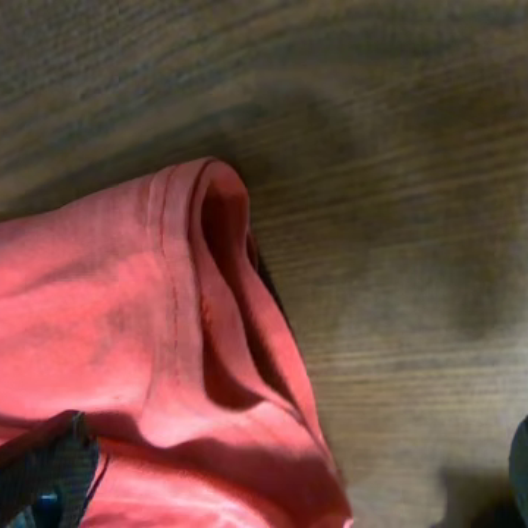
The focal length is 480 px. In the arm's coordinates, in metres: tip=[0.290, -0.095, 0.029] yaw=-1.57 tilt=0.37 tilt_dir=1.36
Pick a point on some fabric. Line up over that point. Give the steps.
Fabric: pixel (93, 307)
Spot straight below the gripper: (355, 341)
Gap right in the image ≈ -0.075 m
Gap up in the image ≈ 0.005 m
Image right, in the arm's axes = (cos(yaw), sin(yaw)) = (cos(-1.57), sin(-1.57)) = (0.001, -1.000)
Image up, in the arm's axes = (-sin(yaw), cos(yaw)) = (1.000, 0.001)
Move = gap right × image right + gap up × image up = -0.075 × (0.001, -1.000) + 0.005 × (1.000, 0.001) = (0.005, 0.075) m
Target = tip + move = (0.290, -0.095) + (0.005, 0.075) = (0.295, -0.020) m
Length of the move = √(0.005² + 0.075²) = 0.075 m
Lined up before moving (within 0.02 m)? 0.075 ≥ 0.02, so no
